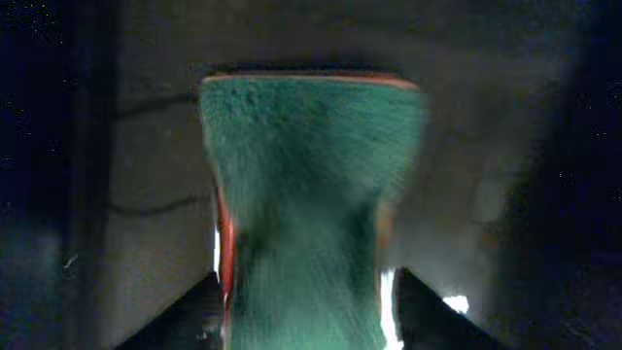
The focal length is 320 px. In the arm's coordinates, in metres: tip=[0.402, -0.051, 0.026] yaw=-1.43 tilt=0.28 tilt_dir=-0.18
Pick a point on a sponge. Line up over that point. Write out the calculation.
Sponge: at (311, 194)
Going straight down, the gripper lands at: (307, 274)
Error right in the picture ~ 0.002 m
Error up in the picture ~ 0.026 m
Picture right, in the arm's axes = (cos(yaw), sin(yaw)) = (cos(-1.43), sin(-1.43)) = (0.140, -0.990)
Picture up, in the arm's axes = (-sin(yaw), cos(yaw)) = (0.990, 0.140)
Move = error right * picture right + error up * picture up = 0.002 * (0.140, -0.990) + 0.026 * (0.990, 0.140) = (0.026, 0.002) m
New position = tip + move = (0.402, -0.051) + (0.026, 0.002) = (0.428, -0.049) m
Length of the move = sqrt(0.026**2 + 0.002**2) = 0.026 m
Lined up before moving (within 0.02 m)? 0.026 >= 0.02, so no
